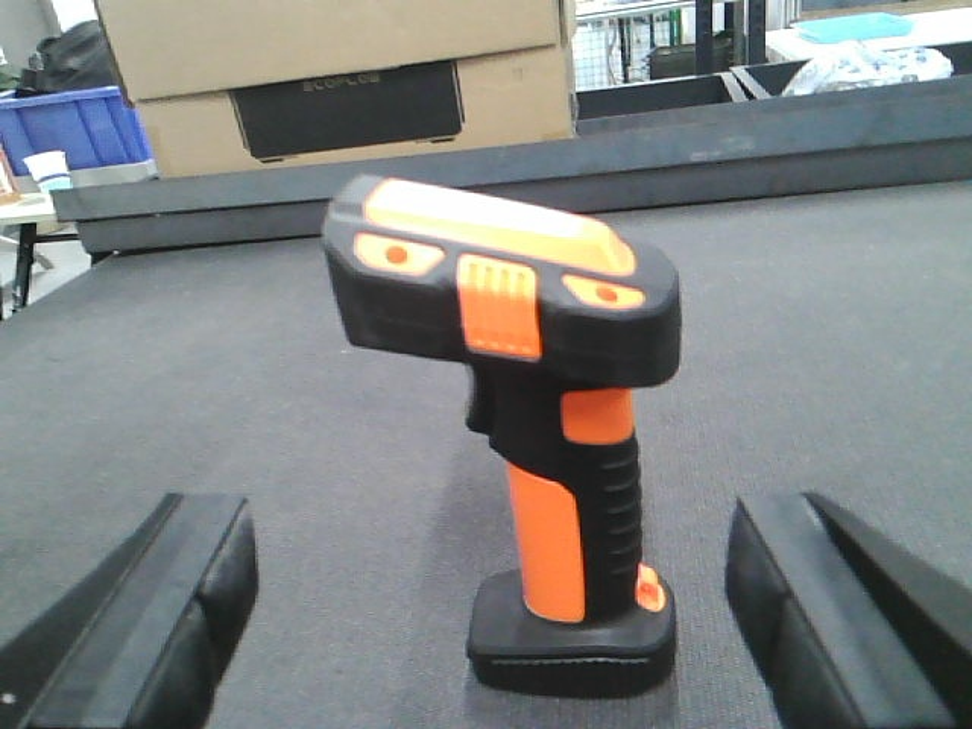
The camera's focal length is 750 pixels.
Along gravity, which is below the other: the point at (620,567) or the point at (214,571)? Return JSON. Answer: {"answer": "point at (620,567)"}
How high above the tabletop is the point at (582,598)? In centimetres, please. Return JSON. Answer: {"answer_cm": 4.1}
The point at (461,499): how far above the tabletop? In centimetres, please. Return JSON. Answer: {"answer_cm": 0.0}
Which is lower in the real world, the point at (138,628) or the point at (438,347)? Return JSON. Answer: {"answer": "point at (438,347)"}
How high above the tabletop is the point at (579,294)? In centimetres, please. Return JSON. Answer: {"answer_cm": 16.0}
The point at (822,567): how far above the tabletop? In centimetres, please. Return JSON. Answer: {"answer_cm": 17.3}
